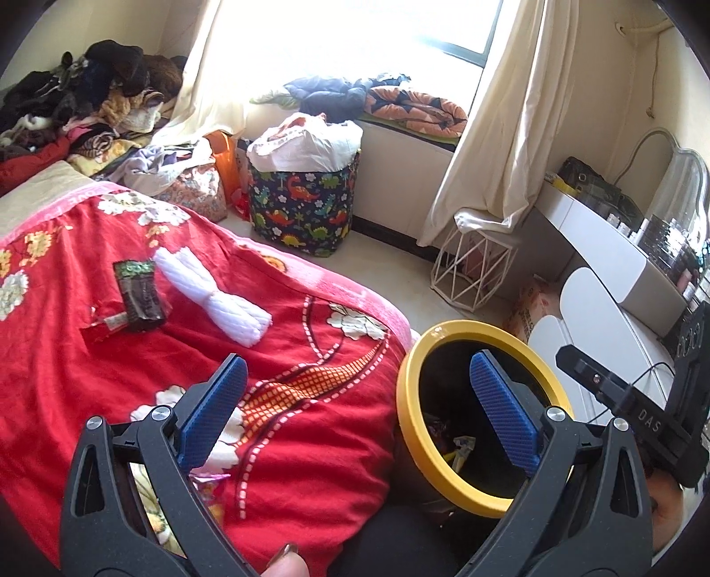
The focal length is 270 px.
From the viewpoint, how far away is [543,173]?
0.983 metres

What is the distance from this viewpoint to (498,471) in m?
0.310

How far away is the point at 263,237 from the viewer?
52.16 inches

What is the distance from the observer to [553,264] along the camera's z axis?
1254 mm

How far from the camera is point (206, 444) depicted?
7.0 centimetres

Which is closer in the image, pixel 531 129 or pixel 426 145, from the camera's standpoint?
pixel 531 129

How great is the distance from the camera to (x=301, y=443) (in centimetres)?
20.4

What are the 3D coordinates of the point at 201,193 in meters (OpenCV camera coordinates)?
(-0.768, -0.449, 1.166)

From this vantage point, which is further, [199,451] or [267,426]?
[267,426]

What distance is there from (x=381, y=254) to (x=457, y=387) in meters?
1.143

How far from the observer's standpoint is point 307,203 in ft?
3.716

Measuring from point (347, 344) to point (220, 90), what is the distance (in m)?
1.723

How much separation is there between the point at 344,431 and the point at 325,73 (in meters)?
1.752

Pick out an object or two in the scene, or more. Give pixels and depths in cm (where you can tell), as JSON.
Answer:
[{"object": "dark wrapper", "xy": [140, 295], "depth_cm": 21.5}, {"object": "white foam net", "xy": [213, 297]}]

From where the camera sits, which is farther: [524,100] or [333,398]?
[524,100]

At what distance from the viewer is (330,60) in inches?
51.04

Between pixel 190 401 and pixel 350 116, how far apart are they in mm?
1465

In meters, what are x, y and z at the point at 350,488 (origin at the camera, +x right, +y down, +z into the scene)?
(-0.004, 0.182, 0.192)
